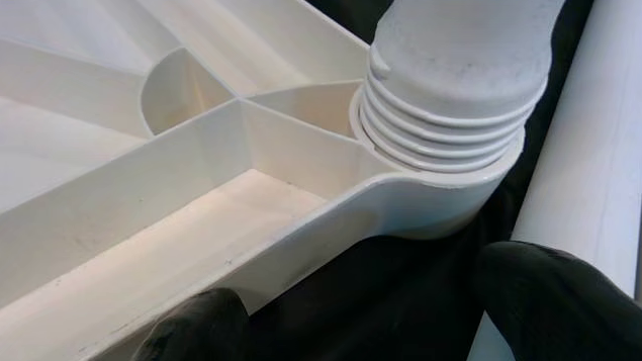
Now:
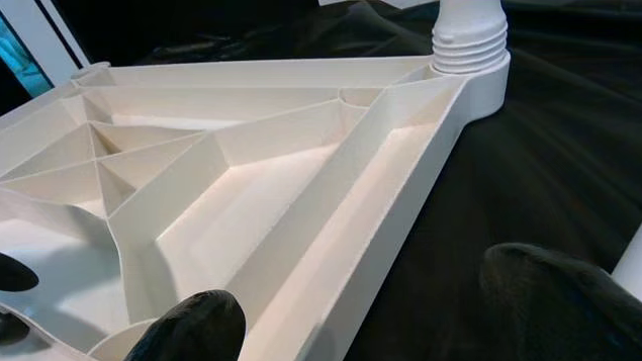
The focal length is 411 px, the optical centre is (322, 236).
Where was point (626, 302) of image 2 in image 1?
on the gripper
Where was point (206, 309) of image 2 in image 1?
on the gripper
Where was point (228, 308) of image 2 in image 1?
on the gripper
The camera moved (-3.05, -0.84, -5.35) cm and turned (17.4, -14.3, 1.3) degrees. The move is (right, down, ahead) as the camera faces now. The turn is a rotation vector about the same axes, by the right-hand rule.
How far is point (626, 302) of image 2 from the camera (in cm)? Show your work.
In image 1: it moves with the camera, so can't triangulate
Estimated depth ~ 6.9 cm
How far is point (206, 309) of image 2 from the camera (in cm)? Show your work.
In image 1: it moves with the camera, so can't triangulate
Estimated depth ~ 8.7 cm
